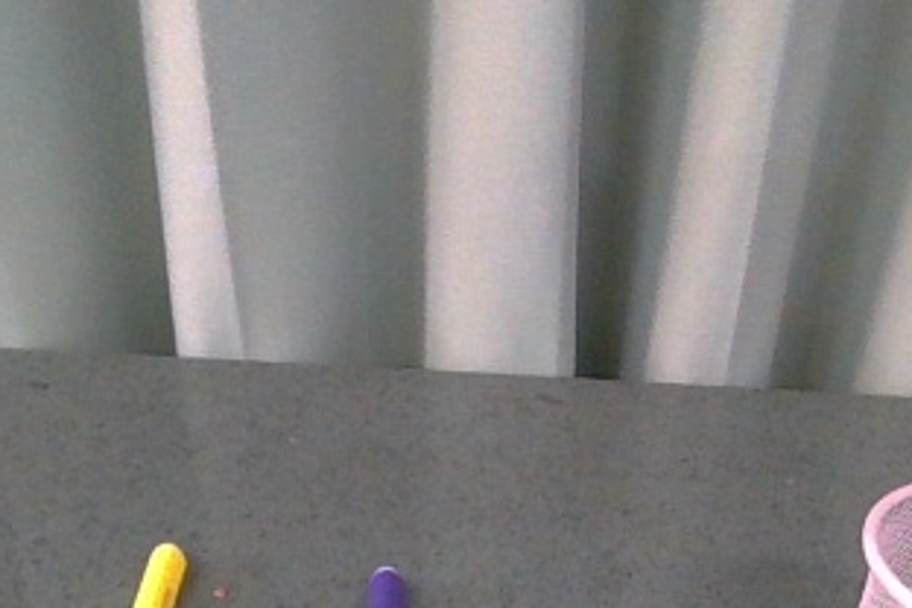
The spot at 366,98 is 0.15 m above the work surface.
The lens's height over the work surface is 0.31 m.
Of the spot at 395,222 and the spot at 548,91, the spot at 395,222 is lower.
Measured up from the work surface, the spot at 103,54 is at 0.17 m.
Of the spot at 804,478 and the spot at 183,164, the spot at 804,478 is lower.
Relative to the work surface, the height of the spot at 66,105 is 0.14 m.
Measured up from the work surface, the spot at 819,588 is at 0.00 m.
